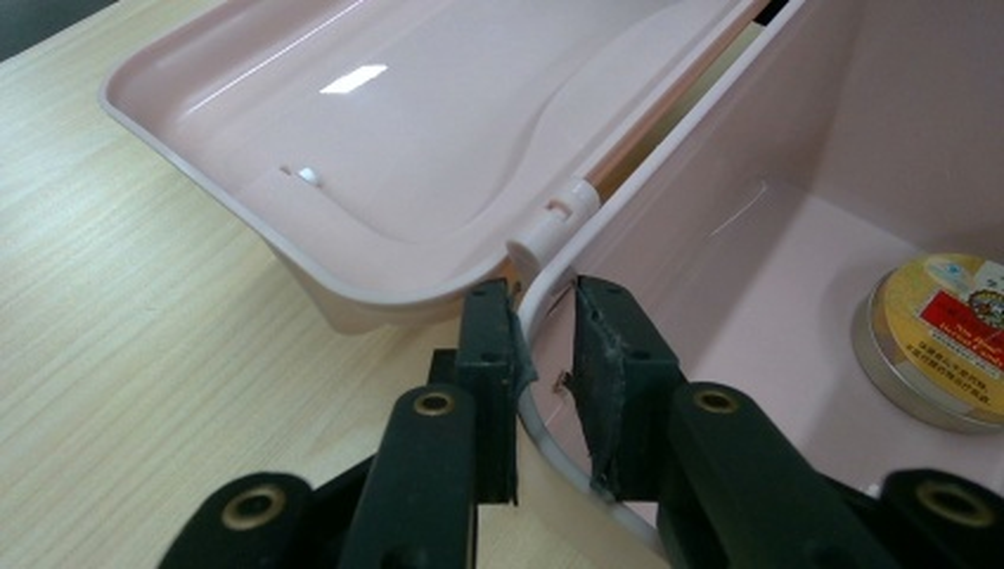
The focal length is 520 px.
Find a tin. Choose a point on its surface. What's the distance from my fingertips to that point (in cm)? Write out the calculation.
Where the fingertips would meet: at (546, 318), depth ≈ 11.4 cm
Tin: at (941, 337), depth ≈ 20.3 cm
Ahead = object depth − fingertip depth = 20.3 − 11.4 = 8.9 cm
Right of the fingertips ≈ 16.5 cm
Down from the fingertips ≈ 1.4 cm
Straight-line distance = √(ahead² + right² + down²) = √(8.9² + 16.5² + 1.4²) = 18.8 cm
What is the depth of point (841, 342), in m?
0.228
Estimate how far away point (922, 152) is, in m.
0.222
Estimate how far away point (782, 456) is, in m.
0.059
